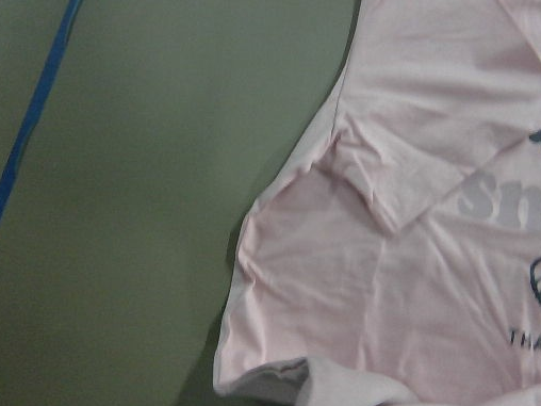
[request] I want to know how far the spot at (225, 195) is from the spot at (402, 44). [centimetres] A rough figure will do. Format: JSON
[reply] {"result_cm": 16}
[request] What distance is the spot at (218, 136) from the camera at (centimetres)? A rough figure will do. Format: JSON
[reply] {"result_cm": 34}
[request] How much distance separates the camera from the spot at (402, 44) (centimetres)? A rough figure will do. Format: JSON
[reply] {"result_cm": 34}
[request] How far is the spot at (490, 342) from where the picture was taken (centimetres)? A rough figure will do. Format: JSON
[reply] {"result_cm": 32}
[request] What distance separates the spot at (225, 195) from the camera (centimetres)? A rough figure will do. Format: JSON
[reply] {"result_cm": 34}
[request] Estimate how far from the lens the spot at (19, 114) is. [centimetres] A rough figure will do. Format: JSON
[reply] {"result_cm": 33}
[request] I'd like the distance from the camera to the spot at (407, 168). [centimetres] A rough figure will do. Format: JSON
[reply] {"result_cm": 33}
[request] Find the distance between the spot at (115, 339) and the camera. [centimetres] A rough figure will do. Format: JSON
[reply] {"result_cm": 34}
